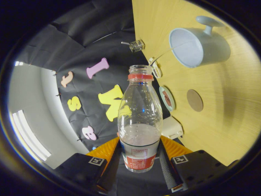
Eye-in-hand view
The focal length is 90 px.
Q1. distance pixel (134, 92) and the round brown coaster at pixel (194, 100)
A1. Taking depth into account, pixel (134, 92) and the round brown coaster at pixel (194, 100) are 313 millimeters apart.

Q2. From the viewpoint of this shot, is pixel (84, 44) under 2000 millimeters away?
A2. yes

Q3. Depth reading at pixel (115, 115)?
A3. From where the picture was taken, pixel (115, 115) is about 926 millimeters away.

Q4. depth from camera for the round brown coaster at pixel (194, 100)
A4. The round brown coaster at pixel (194, 100) is at a depth of 287 millimeters.

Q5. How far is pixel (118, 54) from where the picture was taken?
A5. Along the camera's viewing axis, pixel (118, 54) is 829 millimeters out.

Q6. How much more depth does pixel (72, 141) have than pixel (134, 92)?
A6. Depth-wise, pixel (72, 141) exceeds pixel (134, 92) by 1303 millimeters.

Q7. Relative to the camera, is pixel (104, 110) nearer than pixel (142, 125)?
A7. no

